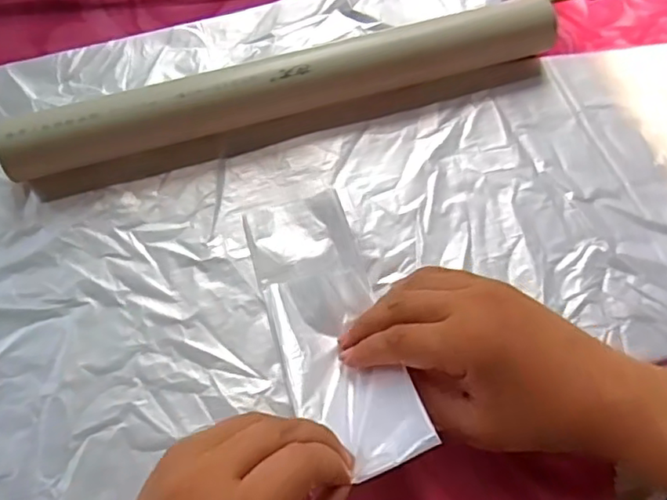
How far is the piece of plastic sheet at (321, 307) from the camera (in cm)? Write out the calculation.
Endpoints: (275, 206), (386, 471)
True span ~ 15.6 cm
Span in the image = sqrt((386 - 275)**2 + (471 - 206)**2) = 287 px
Focal length ~ 580 px
Depth = focal length * true span / span in the image = 580 * 15.6 / 287 = 31.5 cm
